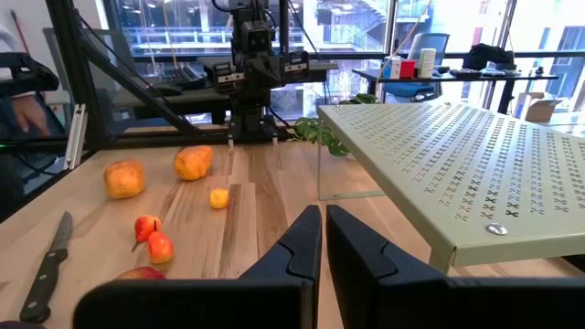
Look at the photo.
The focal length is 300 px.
Q1. Suppose the thin dark blade gets bumped rightward in the photo. Does that move it toward the centre?
A1. yes

Q2. Looking at this photo's reflection in a mirror, which side of the picture is the thin dark blade on, right or left?
A2. right

